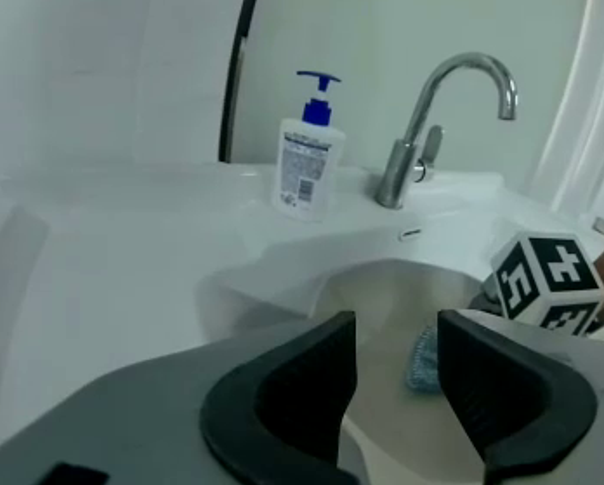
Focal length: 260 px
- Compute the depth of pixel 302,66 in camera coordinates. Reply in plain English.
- I'd say 40.5 cm.
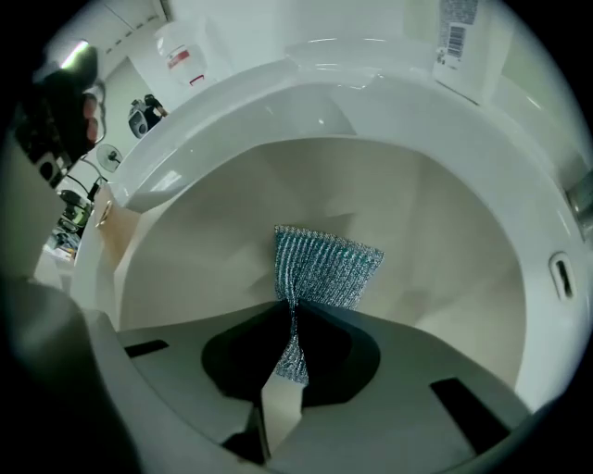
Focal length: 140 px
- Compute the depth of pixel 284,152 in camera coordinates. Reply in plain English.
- I'd say 9.3 cm.
